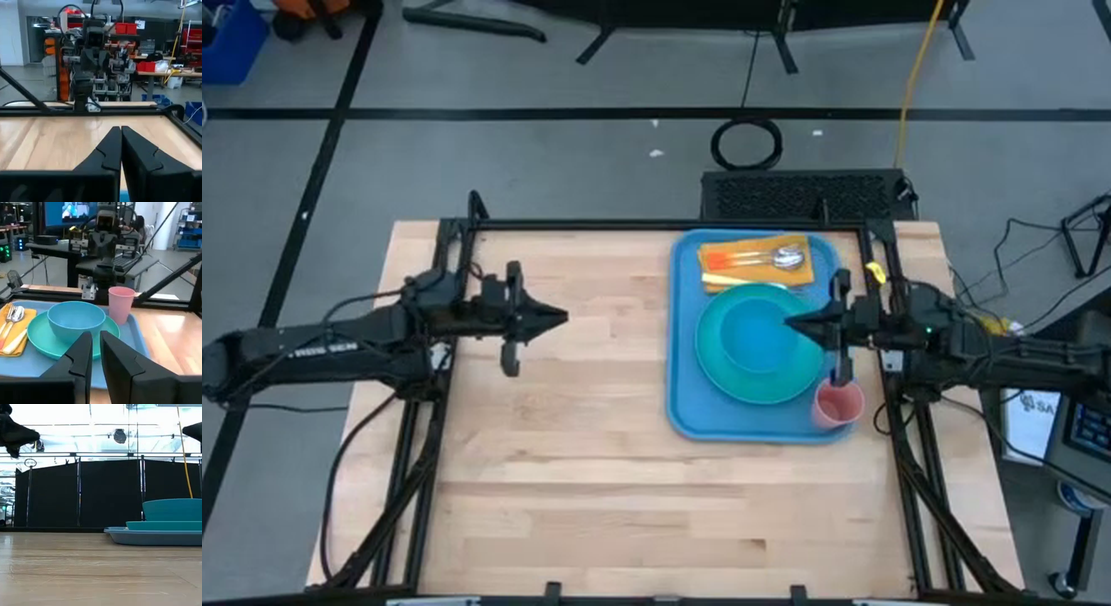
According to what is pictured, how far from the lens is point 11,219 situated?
4376 millimetres

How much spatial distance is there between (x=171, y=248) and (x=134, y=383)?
612.5 cm

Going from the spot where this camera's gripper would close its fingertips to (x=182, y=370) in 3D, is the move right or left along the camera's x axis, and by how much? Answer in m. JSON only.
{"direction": "right", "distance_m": 0.190}

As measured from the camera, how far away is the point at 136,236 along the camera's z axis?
492 mm

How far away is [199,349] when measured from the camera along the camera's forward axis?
1.718ft

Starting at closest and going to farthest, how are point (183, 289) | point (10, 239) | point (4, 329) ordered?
1. point (4, 329)
2. point (183, 289)
3. point (10, 239)

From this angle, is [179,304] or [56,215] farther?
[56,215]

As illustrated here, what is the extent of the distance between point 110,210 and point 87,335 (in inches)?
18.78

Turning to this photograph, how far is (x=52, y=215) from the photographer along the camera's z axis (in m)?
1.193

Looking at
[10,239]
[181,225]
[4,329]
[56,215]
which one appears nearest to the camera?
[4,329]

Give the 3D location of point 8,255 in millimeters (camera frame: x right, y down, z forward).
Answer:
(-2336, -1211, 4308)

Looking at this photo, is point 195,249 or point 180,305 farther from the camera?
point 195,249

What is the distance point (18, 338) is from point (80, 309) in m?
0.183

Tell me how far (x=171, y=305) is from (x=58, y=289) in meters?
0.485

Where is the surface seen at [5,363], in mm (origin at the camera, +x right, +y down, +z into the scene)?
(-215, 136, 382)

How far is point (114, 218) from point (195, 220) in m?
5.690

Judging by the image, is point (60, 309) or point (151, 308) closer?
point (60, 309)

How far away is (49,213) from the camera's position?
1.172m

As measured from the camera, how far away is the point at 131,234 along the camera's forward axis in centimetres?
49.6

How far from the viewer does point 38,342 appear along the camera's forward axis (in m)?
0.445

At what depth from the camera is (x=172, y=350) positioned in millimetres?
504

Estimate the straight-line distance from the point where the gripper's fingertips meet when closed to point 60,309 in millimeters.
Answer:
394

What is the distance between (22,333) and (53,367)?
17.68 inches

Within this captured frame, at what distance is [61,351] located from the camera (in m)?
0.434

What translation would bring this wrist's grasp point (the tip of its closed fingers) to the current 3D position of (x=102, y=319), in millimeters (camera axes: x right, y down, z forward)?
(8, 21, 350)

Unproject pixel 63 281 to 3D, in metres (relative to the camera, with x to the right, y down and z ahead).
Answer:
(-0.660, -0.372, 3.088)

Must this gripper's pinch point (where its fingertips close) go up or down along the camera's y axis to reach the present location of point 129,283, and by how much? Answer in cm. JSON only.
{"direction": "up", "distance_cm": 12.7}
